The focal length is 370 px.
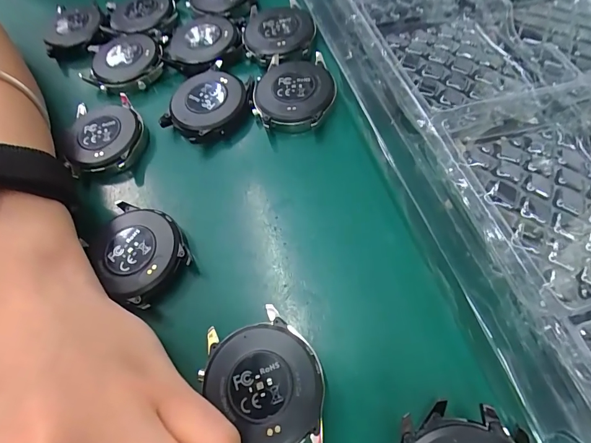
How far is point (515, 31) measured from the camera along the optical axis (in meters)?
0.16

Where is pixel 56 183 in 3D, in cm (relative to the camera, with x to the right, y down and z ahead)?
(-10.3, -1.7, 16.0)

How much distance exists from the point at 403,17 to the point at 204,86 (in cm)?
11.2

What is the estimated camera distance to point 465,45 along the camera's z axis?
0.16 meters

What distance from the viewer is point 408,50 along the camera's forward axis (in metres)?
0.16

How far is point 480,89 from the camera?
147 millimetres

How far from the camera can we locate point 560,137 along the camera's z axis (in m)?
0.14

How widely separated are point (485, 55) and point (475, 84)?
22mm

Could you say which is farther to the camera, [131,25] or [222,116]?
[131,25]

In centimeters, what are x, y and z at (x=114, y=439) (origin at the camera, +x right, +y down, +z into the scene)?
(-4.9, 5.9, 9.9)

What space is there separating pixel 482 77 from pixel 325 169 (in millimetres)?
88

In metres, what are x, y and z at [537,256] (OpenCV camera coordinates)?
(0.073, 0.010, 0.110)

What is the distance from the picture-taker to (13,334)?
11.8 centimetres

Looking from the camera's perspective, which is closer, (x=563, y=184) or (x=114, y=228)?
(x=563, y=184)

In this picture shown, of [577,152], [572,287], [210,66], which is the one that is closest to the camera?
[572,287]

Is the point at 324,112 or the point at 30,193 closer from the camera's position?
the point at 30,193

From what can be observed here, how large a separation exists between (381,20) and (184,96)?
0.372 feet

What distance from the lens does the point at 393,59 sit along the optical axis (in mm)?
148

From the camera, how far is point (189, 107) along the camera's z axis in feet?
0.69

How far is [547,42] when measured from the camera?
0.16m

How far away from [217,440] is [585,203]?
138mm

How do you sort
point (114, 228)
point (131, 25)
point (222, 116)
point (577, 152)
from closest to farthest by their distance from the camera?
point (577, 152) → point (114, 228) → point (222, 116) → point (131, 25)
